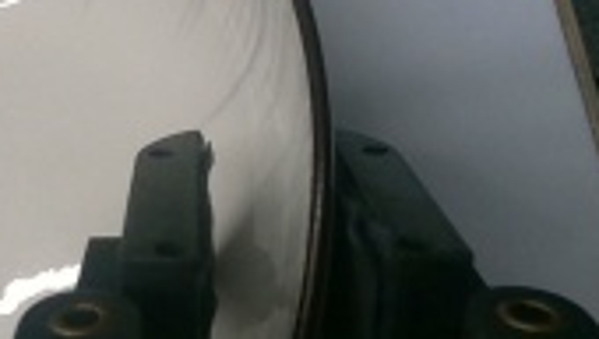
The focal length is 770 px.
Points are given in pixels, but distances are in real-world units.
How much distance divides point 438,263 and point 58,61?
109mm

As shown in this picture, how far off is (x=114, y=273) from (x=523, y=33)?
2.94 inches

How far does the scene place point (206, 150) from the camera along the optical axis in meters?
0.09

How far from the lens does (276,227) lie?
0.10m

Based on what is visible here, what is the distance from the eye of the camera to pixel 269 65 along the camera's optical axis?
10.1 centimetres

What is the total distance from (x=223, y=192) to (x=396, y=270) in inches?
1.66

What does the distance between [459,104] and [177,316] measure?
0.06 m

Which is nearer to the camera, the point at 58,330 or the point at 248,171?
the point at 58,330

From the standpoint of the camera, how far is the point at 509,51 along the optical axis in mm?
121

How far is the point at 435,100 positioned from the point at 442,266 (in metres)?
0.05

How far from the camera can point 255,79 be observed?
105 mm

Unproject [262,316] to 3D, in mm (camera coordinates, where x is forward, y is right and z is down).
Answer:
(95, -5, 18)

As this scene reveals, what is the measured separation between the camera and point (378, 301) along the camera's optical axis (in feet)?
0.25

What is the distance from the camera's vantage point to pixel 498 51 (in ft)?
0.40

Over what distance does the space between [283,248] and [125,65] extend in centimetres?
6.4

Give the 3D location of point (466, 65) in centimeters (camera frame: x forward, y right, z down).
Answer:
(12.2, 2.5, -1.6)

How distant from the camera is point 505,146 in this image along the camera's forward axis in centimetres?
11.4

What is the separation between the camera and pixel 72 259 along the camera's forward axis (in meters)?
0.12

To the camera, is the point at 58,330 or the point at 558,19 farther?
the point at 558,19

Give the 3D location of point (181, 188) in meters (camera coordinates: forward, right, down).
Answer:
(0.084, -0.013, 0.002)
